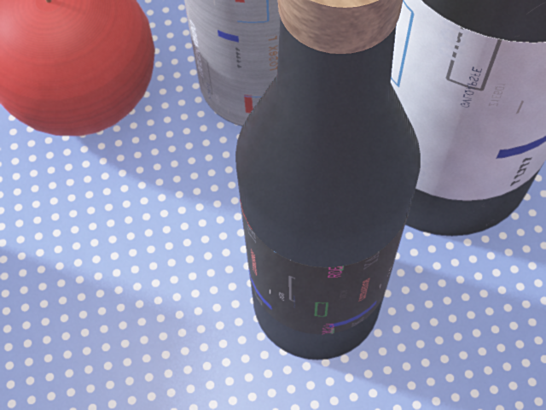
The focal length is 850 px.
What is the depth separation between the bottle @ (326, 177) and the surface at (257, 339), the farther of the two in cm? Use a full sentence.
The camera's distance to the surface at (257, 339) is greater than its distance to the bottle @ (326, 177) by 14.8 cm.
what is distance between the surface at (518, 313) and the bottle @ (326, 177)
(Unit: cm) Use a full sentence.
distance from the surface at (518, 313) to the bottle @ (326, 177) is roughly 18.9 cm
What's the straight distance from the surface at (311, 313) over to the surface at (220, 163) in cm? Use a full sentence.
The vector from the surface at (311, 313) to the surface at (220, 163) has a length of 12.9 cm.
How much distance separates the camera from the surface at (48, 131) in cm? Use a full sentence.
The surface at (48, 131) has a depth from the camera of 40.8 cm.
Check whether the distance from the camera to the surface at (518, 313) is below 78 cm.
yes
